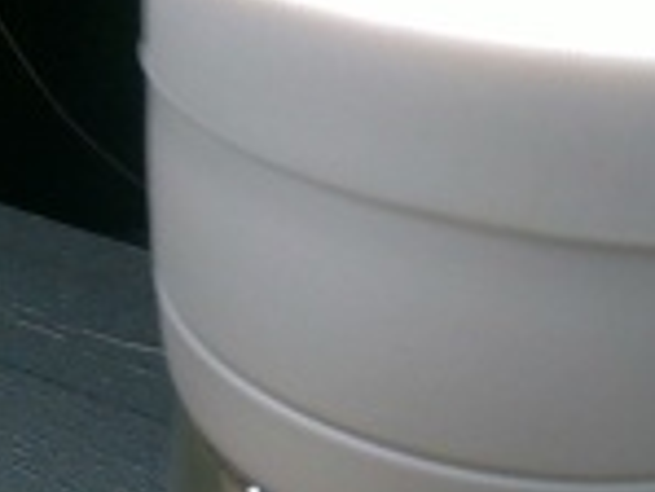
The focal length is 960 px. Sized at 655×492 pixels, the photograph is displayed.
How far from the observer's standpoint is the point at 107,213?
1.766 meters

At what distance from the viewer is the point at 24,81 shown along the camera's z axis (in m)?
1.561

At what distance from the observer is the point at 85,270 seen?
1.279 feet

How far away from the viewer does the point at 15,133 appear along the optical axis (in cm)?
160.1

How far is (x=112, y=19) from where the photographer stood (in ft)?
5.215

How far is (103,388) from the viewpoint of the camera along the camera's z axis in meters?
0.329

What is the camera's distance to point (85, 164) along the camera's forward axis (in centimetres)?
169.1

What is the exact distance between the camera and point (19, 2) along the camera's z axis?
58.85 inches
